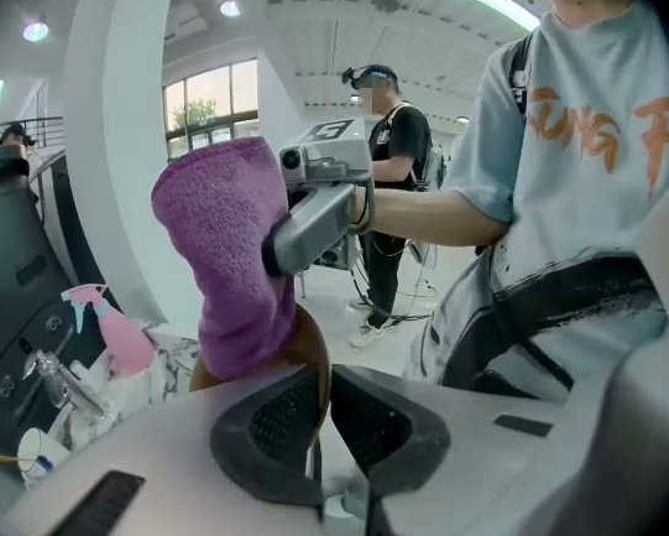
Could you check if the point at column 189, row 317 is closer to the camera than 300 millimeters? Reply YES or NO.
NO
Which has the larger depth value, the point at column 204, row 194 or the point at column 292, row 270?
The point at column 292, row 270, I'd say.
Give me the range from the camera to the point at column 242, row 266. (Unit: mm)
It's 75 millimeters away.
